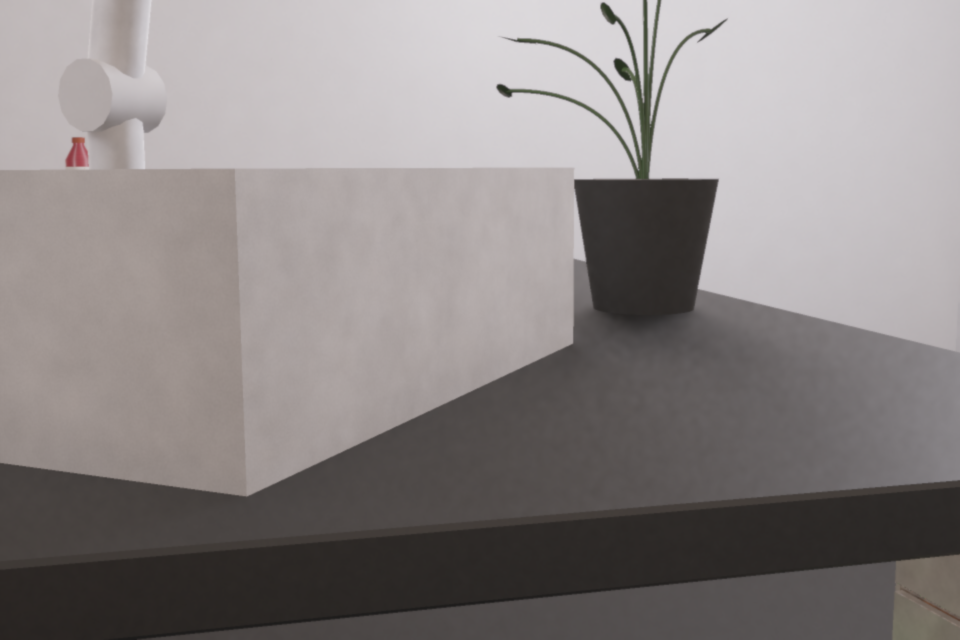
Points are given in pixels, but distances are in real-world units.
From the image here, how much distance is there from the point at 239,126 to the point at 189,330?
3.380 metres

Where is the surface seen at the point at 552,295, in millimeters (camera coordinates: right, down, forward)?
(47, -16, 700)

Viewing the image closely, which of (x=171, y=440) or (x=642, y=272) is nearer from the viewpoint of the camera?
(x=171, y=440)

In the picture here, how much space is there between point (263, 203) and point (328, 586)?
0.141m

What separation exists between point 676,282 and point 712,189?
0.081 meters

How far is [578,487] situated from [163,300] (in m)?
0.171

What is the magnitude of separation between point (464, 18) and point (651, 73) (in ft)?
10.004

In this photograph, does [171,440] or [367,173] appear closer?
[171,440]

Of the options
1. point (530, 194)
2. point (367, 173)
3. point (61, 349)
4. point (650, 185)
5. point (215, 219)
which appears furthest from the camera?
point (650, 185)

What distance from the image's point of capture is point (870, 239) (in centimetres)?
444.9

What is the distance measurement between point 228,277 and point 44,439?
116 millimetres

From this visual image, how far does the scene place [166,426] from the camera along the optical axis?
16.14 inches

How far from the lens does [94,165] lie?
1114 mm

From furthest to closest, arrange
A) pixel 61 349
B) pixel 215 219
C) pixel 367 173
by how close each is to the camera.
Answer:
1. pixel 367 173
2. pixel 61 349
3. pixel 215 219

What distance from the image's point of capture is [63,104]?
3.628ft

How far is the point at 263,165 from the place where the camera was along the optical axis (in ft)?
12.075

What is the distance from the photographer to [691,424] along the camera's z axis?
507 millimetres

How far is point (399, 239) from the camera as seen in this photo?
1.642 ft

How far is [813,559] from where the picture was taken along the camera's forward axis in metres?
0.402

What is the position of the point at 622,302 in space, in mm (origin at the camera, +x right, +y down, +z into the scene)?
(117, -14, 889)

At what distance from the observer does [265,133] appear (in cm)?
366.8

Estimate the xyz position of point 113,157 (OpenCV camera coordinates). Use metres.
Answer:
(-0.376, -0.167, 1.109)
